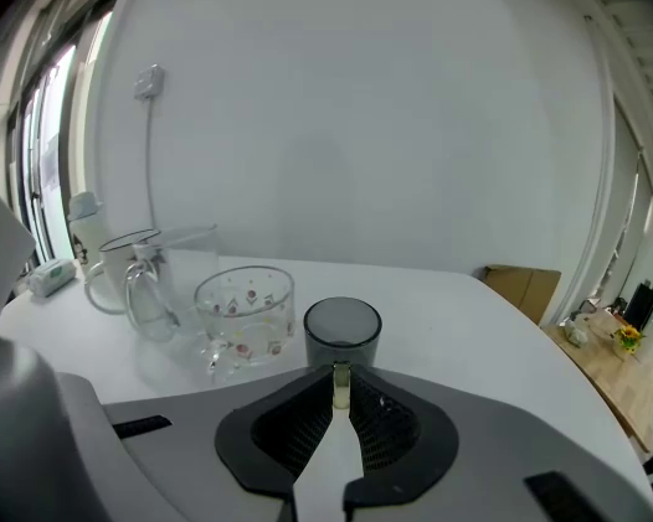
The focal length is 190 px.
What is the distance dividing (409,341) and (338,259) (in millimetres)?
353

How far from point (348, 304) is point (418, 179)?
445 millimetres

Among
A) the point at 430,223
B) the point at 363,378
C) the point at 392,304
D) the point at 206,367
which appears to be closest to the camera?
the point at 363,378

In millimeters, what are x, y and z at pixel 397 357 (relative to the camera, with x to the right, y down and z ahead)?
(68, 92, 157)

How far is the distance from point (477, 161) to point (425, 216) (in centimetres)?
23.1

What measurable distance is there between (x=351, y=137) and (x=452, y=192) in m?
0.306

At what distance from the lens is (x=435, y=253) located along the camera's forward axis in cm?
50.4

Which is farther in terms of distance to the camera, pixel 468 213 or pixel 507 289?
pixel 507 289

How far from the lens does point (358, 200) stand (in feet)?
1.508

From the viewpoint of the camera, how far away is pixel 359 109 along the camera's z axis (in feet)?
1.249

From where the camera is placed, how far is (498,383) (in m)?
0.112

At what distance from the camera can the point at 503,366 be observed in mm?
127

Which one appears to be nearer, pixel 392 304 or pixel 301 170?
pixel 392 304

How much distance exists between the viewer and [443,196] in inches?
17.64

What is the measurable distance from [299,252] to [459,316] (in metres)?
0.401

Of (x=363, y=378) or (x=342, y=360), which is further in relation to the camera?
(x=342, y=360)

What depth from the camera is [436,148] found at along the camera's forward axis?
40.4 centimetres

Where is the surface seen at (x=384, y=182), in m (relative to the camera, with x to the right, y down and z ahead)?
(0.142, -0.198, 0.443)

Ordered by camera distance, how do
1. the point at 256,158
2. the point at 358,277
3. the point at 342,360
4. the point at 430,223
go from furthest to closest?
the point at 430,223 → the point at 256,158 → the point at 358,277 → the point at 342,360

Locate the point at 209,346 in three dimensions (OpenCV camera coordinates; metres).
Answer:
(-0.112, 0.079, 0.152)

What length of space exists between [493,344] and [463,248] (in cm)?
43.3

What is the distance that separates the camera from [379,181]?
1.449 ft

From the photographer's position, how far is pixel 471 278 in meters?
0.315
